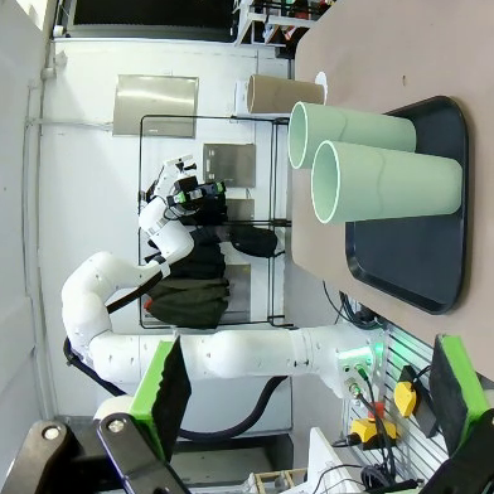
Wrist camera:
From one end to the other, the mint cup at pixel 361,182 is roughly 17.0 cm.
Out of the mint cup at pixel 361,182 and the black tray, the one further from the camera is the black tray.
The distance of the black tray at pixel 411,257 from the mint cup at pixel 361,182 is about 21.2 cm.
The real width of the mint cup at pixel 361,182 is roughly 7.2 cm.
